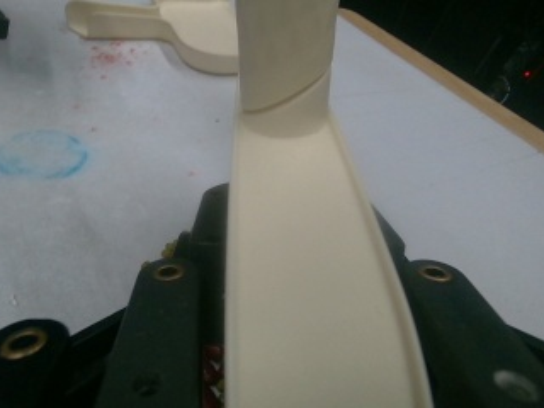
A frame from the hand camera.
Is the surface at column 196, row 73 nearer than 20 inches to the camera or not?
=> yes
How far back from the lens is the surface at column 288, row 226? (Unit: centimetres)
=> 8.3 centimetres
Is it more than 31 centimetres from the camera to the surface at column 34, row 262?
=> no
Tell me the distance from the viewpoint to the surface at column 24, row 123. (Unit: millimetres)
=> 221 millimetres
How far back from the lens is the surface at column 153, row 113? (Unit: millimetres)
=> 258 millimetres
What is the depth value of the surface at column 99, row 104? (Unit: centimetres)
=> 25.0 centimetres
